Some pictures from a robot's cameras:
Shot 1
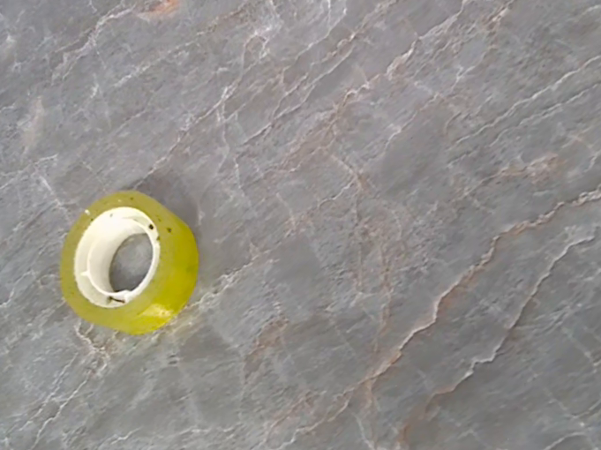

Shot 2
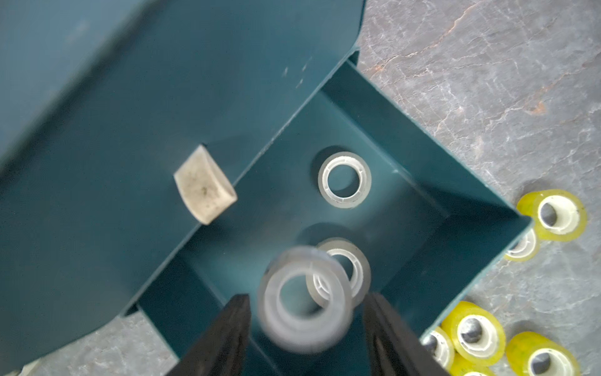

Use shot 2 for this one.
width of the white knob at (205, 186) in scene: 15 mm
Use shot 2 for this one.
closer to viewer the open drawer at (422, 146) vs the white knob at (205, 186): The white knob
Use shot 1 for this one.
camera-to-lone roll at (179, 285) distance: 220 mm
